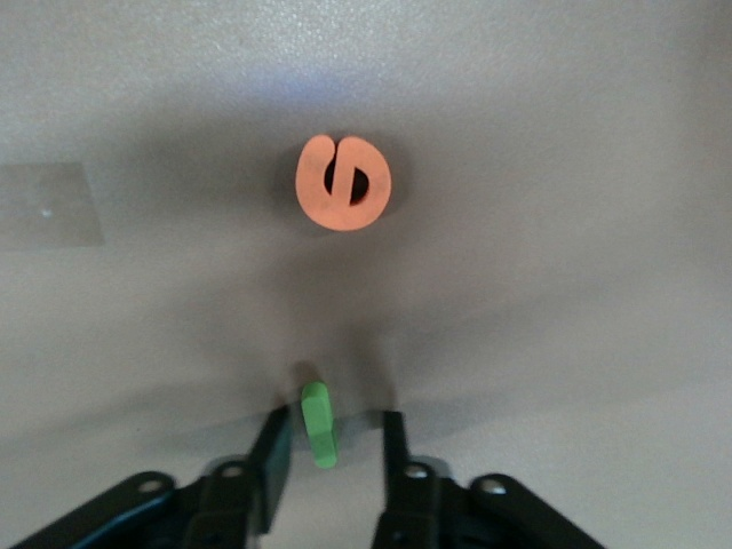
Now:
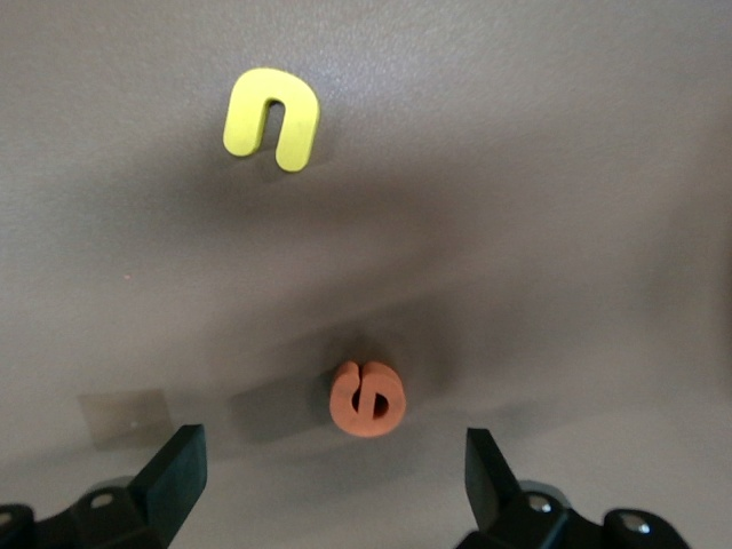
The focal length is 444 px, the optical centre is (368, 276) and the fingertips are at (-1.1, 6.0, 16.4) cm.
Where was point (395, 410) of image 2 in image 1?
[377, 192]
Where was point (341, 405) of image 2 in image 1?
[310, 183]
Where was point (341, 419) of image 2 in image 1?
[310, 203]
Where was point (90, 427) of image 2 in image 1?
out of view
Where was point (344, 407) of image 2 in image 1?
[314, 186]
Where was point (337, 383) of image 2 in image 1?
[306, 150]
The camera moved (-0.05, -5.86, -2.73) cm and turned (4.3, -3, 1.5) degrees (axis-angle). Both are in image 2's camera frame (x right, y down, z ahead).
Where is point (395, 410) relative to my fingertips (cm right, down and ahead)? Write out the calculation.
Match in image 1: (377, 192)
Lens distortion: small
Without the rotation = (377, 192) rotated by (-4.3, 3, -1.5) degrees = (398, 225)
Shift in y = 225 − 410 = -185 px
Pixels from centre = 225 − 276 = -51 px
Depth = (focal length × move down − pixels from centre × move ahead) / shift = (444 × (-5.86) − (-51) × (-2.73)) / (-185) = (-2601.84 − 139.23) / (-185) = -2741.07 / (-185) = 14.8 cm
Right of the camera = (x − centre x) × depth / focal length = (395 − 368) × 14.8 / 444 = 0.9 cm
Down from the camera = (y − centre y) × depth / focal length = (410 − 276) × 14.8 / 444 = 4.5 cm
From the fingertips = (right, down, depth) − fingertips = (0.9, 4.5, 14.8) − (-1.1, 6.0, 16.4) = (2.0, -1.5, -1.6) cm
Would closing now pinch that exact spot? maybe
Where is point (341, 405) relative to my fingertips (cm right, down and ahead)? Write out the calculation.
Match in image 1: (310, 183)
Lens distortion: small
Without the rotation = (310, 183) rotated by (-4.3, 3, -1.5) degrees = (332, 219)
Shift in y = 219 − 405 = -186 px
Pixels from centre = 219 − 276 = -57 px
Depth = (focal length × move down − pixels from centre × move ahead) / shift = (444 × (-5.86) − (-57) × (-2.73)) / (-186) = (-2601.84 − 155.61) / (-186) = -2757.45 / (-186) = 14.8 cm
Right of the camera = (x − centre x) × depth / focal length = (341 − 368) × 14.8 / 444 = -0.9 cm
Down from the camera = (y − centre y) × depth / focal length = (405 − 276) × 14.8 / 444 = 4.3 cm
From the fingertips = (right, down, depth) − fingertips = (-0.9, 4.3, 14.8) − (-1.1, 6.0, 16.4) = (0.2, -1.7, -1.6) cm
Would closing now pinch that exact spot? no
